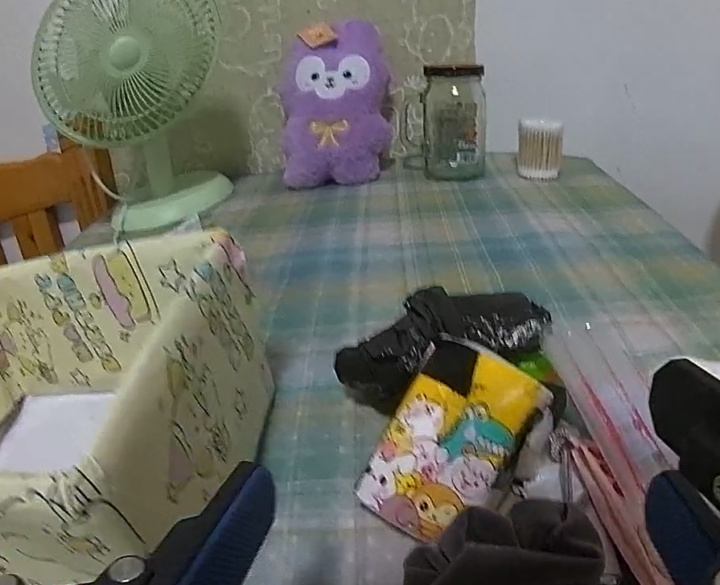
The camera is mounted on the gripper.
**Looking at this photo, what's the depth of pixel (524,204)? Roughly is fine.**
49 centimetres.

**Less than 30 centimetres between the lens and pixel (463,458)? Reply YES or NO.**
YES.

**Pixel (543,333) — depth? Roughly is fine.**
20 centimetres.

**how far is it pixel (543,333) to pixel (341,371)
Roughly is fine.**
10 centimetres.

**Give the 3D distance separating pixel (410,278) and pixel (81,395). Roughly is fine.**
24 centimetres.

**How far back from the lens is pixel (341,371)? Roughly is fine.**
24 centimetres.

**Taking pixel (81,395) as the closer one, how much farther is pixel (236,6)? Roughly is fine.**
32 centimetres.

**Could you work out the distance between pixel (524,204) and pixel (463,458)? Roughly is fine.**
38 centimetres.

